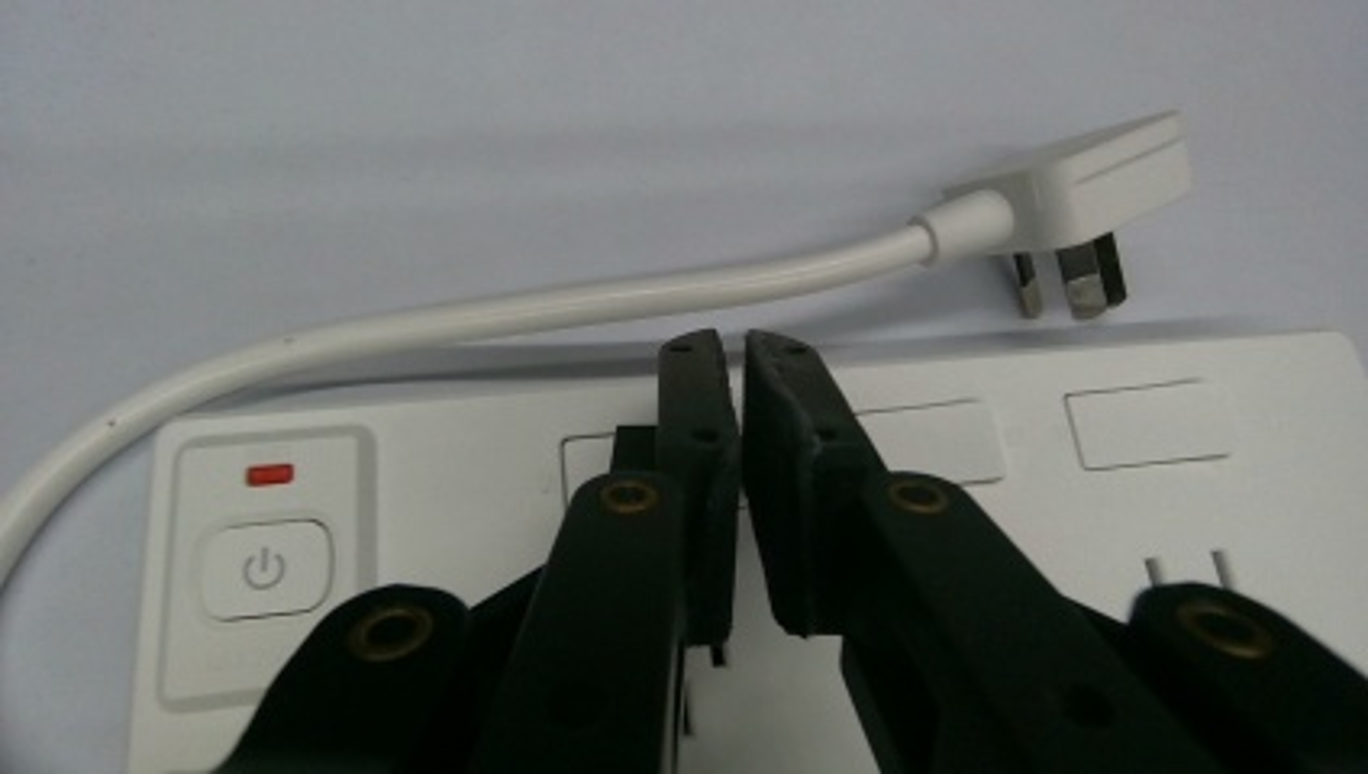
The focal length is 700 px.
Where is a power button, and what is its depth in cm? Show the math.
Position in the image: (269, 559)
Edges: (201, 575), (329, 563)
Size in the image = √((329 − 201)² + (575 − 563)²) = 129 px
Physical size ≈ 1.8 cm
Depth = focal length × physical size ÷ size in the image = 700 × 1.8 ÷ 129 = 9.8 cm
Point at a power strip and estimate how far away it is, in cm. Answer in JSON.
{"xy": [1156, 459], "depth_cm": 12.1}
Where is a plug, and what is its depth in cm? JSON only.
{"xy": [1079, 185], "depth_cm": 12.4}
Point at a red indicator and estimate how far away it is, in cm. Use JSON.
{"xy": [262, 475], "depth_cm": 10.4}
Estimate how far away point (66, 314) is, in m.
0.134
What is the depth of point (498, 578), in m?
0.105
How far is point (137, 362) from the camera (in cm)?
13.3
